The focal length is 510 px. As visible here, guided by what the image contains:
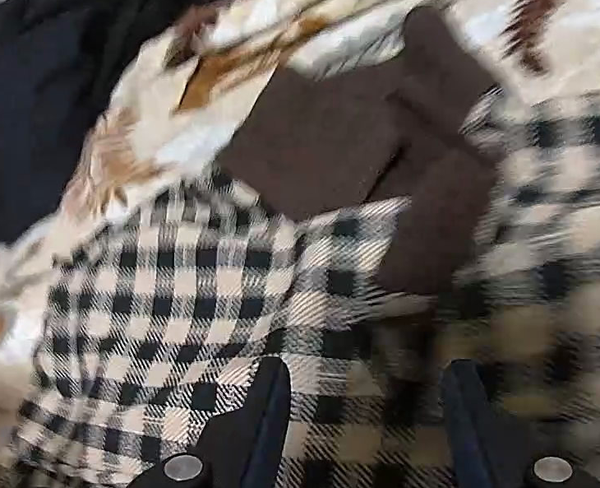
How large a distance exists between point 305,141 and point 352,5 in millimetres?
187

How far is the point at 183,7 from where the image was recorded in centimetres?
51.5

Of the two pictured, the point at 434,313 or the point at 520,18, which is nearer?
the point at 434,313

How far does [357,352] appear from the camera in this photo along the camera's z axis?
190 millimetres

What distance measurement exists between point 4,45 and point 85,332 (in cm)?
41.3

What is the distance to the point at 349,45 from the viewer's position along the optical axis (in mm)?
377

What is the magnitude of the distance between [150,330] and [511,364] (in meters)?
0.19

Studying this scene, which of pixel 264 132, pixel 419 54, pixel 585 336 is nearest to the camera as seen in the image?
pixel 585 336

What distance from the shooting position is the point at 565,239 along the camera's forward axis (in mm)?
180

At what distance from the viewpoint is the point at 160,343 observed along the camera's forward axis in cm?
26.5

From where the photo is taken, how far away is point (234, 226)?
0.28 meters

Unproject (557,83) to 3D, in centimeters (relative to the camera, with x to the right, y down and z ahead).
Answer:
(13.7, -8.7, 23.8)

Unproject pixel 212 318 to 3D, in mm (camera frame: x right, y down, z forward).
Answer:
(-45, 38, 255)

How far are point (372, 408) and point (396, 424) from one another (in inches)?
0.43

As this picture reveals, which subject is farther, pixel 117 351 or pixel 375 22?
pixel 375 22

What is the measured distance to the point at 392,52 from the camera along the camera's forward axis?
1.109 feet

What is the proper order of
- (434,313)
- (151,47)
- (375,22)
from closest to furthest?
(434,313)
(375,22)
(151,47)

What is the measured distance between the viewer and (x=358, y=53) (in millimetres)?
363

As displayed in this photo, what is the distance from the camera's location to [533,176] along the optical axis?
0.653 ft

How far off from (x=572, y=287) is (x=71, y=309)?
306 mm

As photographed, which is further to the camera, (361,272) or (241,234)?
(241,234)

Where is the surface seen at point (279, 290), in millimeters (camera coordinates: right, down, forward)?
(-10, 22, 241)

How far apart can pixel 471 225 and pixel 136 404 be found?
0.614ft
